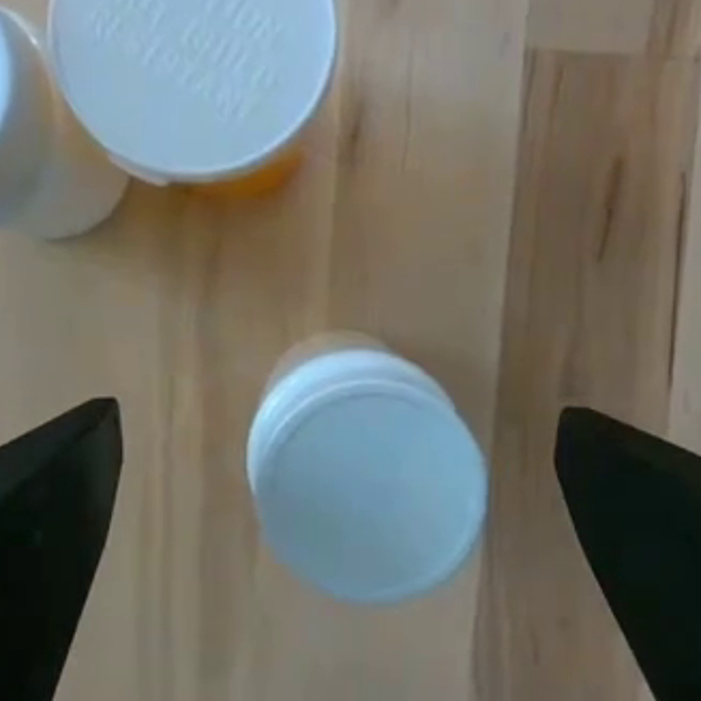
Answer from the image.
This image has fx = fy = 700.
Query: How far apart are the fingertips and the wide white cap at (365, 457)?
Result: About 0.6 centimeters
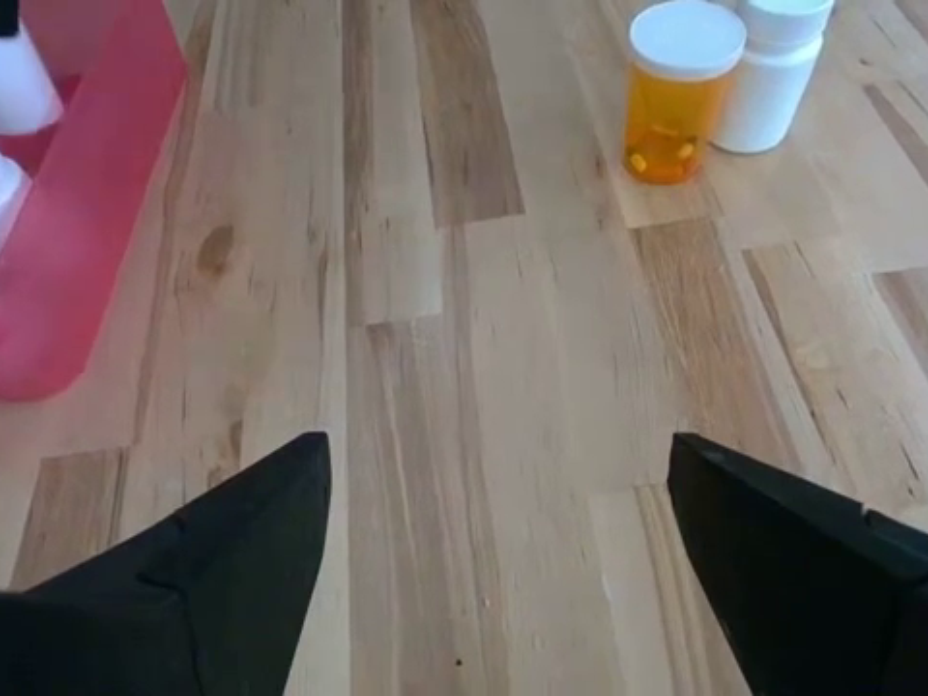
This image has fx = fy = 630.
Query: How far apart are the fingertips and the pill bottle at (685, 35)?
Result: About 22.0 centimeters
